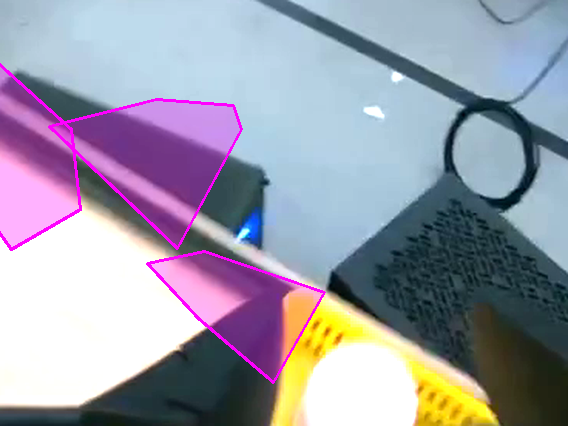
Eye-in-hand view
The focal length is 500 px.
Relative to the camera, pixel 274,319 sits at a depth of 0.09 m.
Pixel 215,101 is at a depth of 1.44 m.
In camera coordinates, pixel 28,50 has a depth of 1.48 m.
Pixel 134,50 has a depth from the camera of 1.51 m.
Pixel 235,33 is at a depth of 1.56 m.
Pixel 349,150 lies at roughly 1.39 m from the camera.
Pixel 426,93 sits 1.50 m from the camera.
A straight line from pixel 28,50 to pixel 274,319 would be 1.63 m long.
